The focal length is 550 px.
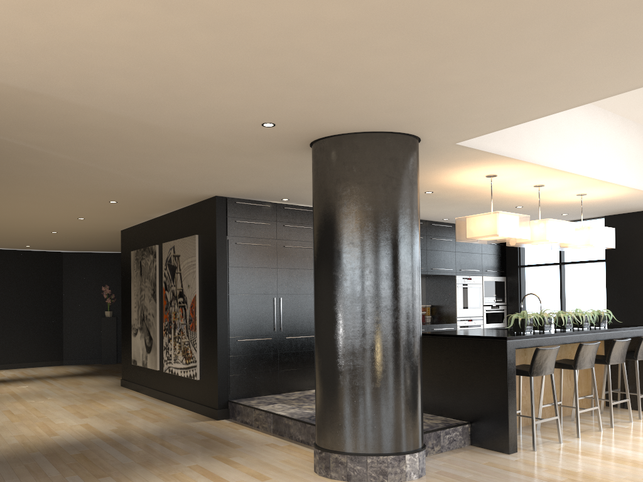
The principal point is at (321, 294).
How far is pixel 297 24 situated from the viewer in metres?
2.66

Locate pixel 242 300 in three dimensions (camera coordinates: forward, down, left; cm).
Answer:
(693, 8, 99)

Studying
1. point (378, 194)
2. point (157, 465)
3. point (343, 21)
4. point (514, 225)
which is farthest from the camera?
point (514, 225)

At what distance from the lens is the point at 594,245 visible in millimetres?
6639

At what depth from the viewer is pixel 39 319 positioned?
13.0 meters

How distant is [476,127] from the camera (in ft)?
14.0

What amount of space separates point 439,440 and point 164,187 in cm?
402

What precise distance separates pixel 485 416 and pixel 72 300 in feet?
36.6

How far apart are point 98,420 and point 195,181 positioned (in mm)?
3178

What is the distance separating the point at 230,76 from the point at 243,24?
2.03 ft

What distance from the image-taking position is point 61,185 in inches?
240

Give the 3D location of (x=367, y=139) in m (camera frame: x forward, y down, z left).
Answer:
(4.35, -1.21, -0.36)

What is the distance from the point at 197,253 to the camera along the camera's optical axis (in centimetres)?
716

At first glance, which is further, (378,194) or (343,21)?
(378,194)

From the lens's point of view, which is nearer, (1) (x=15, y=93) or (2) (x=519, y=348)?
(1) (x=15, y=93)

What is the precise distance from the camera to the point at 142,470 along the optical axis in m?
4.70

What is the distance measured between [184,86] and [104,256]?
11.2 meters

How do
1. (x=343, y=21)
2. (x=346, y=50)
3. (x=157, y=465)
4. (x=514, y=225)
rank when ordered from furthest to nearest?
(x=514, y=225) → (x=157, y=465) → (x=346, y=50) → (x=343, y=21)

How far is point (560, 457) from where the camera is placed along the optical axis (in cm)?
493

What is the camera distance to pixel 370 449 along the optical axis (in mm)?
4303

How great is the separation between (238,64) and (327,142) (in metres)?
1.45

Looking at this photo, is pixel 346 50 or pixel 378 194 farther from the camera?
pixel 378 194

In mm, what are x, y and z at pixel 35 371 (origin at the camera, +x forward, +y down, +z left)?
(12049, 1691, 6217)
